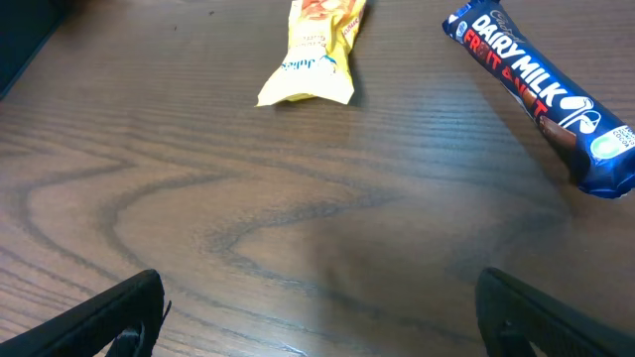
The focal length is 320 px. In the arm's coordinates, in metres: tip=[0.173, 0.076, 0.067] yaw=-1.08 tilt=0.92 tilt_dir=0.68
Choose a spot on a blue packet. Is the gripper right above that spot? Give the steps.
Blue packet: at (582, 129)
Where the gripper would land: (351, 314)
Offset right in the image ≈ 0.117 m
Offset up in the image ≈ 0.078 m
Image right, in the arm's axes = (cos(yaw), sin(yaw)) = (cos(-1.08), sin(-1.08)) = (0.471, -0.882)
Image up, in the arm's axes = (-sin(yaw), cos(yaw)) = (0.882, 0.471)
Move = offset right · image right + offset up · image up = 0.117 · (0.471, -0.882) + 0.078 · (0.882, 0.471) = (0.124, -0.066) m
New position = tip + move = (0.173, 0.076) + (0.124, -0.066) = (0.297, 0.010) m
Distance to move = √(0.124² + (-0.066)²) = 0.140 m
Lined up (within 0.02 m)? 0.140 ≥ 0.02, so no
